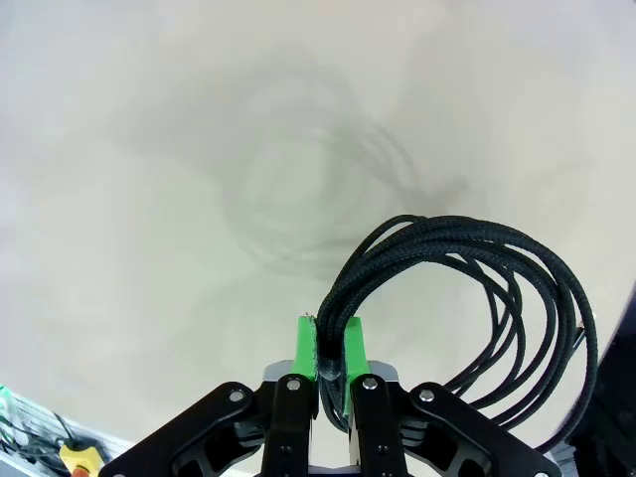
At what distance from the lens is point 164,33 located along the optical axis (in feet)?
0.681

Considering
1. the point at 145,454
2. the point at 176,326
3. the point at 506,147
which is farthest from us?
the point at 176,326

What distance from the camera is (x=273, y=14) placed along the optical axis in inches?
8.16

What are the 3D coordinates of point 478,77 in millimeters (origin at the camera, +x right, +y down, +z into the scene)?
(115, -122, 223)

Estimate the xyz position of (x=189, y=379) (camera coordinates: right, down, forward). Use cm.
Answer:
(-11.9, 12.3, 30.0)

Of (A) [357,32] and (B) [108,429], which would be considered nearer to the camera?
(A) [357,32]

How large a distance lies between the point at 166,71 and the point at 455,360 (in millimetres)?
336

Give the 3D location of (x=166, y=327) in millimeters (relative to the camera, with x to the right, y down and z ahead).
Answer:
(-130, 70, 282)

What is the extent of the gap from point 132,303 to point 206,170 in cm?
13.3

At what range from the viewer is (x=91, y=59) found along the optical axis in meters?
0.209

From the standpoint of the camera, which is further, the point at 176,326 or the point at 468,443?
the point at 176,326

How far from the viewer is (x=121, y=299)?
274 mm

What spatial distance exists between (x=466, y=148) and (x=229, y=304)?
0.217m

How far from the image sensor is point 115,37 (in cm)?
20.5

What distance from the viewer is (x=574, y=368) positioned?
0.317m

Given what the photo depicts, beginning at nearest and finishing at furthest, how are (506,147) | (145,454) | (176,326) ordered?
(145,454)
(506,147)
(176,326)

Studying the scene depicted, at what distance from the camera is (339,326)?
13.9cm

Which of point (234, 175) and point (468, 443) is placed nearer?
point (468, 443)

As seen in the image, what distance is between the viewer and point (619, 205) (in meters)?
0.257

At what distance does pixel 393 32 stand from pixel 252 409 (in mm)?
237

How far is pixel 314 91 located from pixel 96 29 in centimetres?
18.1

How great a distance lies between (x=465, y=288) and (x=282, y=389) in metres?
0.221

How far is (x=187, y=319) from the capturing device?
28.0 centimetres
